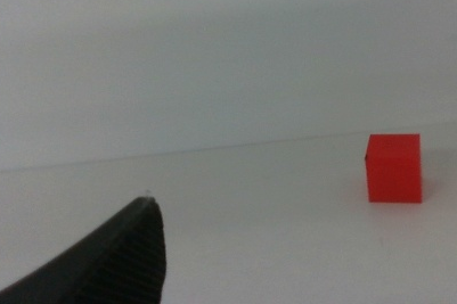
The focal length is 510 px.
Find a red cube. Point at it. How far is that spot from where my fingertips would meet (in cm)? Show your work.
Where the fingertips would meet: at (321, 235), depth ≈ 11.9 cm
Red cube: at (394, 167), depth ≈ 48.2 cm
Ahead = object depth − fingertip depth = 48.2 − 11.9 = 36.3 cm
Right of the fingertips ≈ 8.8 cm
Down from the fingertips ≈ 3.4 cm
Straight-line distance = √(ahead² + right² + down²) = √(36.3² + 8.8² + 3.4²) = 37.5 cm
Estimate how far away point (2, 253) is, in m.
0.48
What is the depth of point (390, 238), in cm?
44.6
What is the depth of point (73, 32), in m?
0.60
